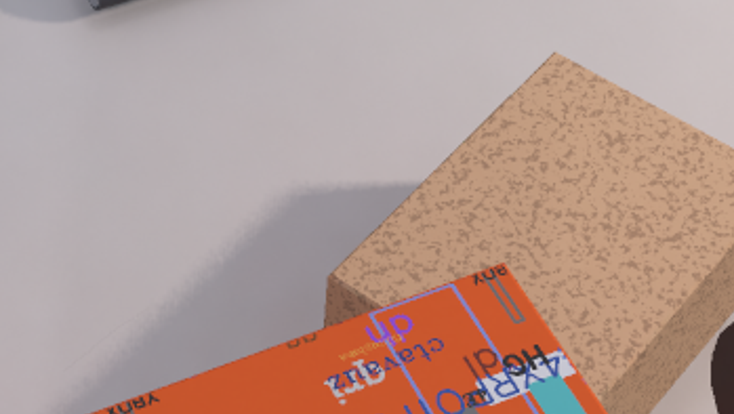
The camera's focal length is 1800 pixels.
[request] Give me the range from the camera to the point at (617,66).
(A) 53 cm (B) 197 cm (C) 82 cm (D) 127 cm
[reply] A
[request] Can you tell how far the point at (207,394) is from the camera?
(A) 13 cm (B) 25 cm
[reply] B
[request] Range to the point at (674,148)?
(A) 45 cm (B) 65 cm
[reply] A
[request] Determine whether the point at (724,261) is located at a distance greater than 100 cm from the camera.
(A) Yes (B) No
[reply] B
